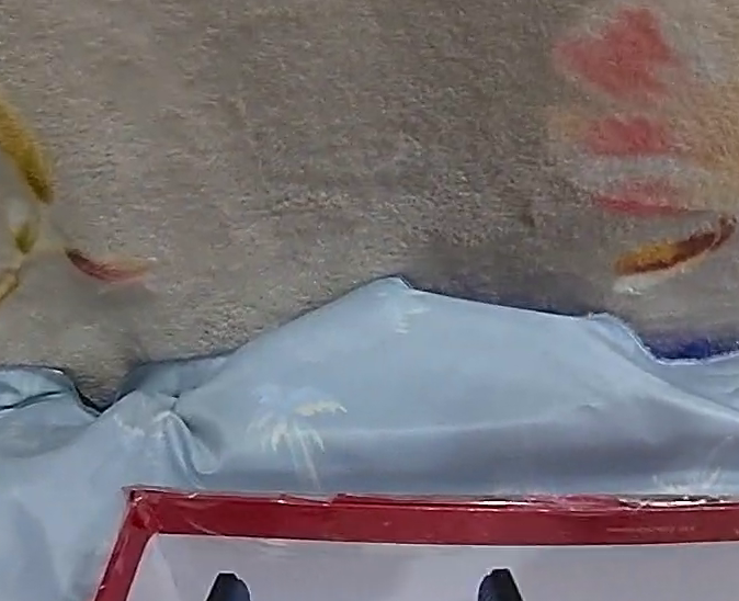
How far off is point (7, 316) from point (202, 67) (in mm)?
177

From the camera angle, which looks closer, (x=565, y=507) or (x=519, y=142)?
(x=565, y=507)

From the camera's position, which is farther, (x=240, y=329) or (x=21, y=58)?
(x=240, y=329)

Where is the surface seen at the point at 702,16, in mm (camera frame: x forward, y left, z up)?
(207, -118, 106)

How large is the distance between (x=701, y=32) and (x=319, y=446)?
0.221m

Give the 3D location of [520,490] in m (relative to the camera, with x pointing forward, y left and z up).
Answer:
(0.260, -0.061, -0.076)

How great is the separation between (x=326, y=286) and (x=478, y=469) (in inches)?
4.29

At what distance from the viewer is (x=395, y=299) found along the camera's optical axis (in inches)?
11.71

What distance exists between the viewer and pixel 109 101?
242 millimetres

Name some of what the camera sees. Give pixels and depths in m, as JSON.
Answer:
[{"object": "pale blue sheet", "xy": [11, 512], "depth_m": 0.249}, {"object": "red box", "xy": [691, 520], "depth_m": 0.187}, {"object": "grey floral blanket", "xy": [307, 30], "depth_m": 0.227}]

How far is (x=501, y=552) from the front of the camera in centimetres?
19.5

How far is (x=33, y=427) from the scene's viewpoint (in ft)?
1.037

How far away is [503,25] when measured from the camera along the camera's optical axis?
0.728 ft

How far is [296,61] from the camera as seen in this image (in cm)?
23.5

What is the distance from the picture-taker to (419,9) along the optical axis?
0.723 ft

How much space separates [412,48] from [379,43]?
1.2 centimetres

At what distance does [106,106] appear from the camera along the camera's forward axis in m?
0.243

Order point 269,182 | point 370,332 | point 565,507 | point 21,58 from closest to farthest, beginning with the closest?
point 565,507 → point 21,58 → point 269,182 → point 370,332
